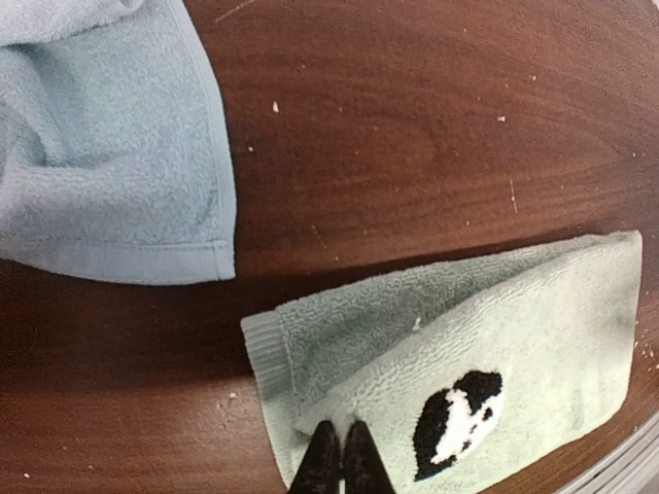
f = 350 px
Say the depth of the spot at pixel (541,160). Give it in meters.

0.177

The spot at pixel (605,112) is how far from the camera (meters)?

0.195

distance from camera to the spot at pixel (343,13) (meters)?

0.143

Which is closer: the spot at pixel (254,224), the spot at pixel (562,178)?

spot at pixel (254,224)

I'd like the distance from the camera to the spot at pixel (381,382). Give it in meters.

0.106

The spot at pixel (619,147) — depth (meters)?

0.200

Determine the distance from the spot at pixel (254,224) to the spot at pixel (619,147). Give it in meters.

0.271

